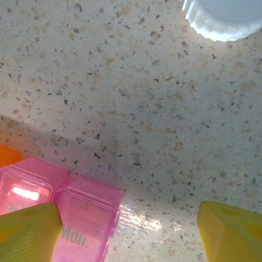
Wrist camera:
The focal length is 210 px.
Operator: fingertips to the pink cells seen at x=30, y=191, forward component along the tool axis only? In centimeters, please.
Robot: approx. 0.5 centimeters
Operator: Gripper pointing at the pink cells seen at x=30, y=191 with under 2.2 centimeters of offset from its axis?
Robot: no
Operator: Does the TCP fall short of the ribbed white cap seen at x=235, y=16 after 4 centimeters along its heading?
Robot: no
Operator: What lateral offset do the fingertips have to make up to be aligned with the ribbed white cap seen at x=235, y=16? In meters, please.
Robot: right by 0.042 meters
